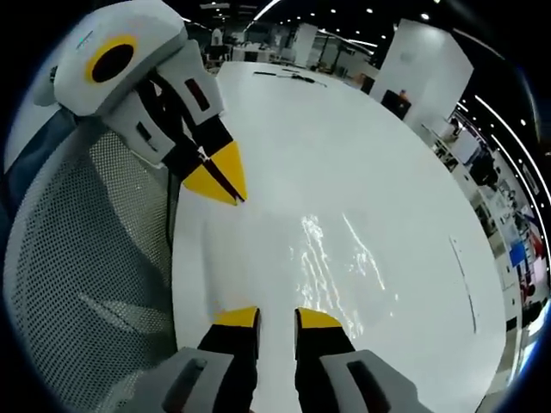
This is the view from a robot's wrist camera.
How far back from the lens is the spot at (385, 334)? 0.169 metres
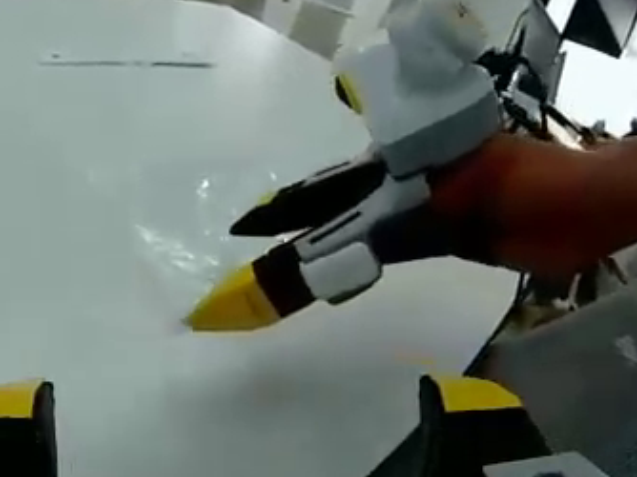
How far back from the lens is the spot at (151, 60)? 0.544 metres
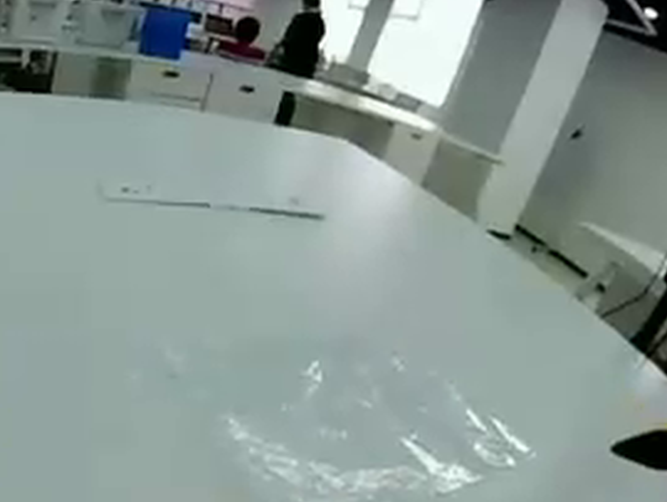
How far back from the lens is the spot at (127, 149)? 0.711 metres
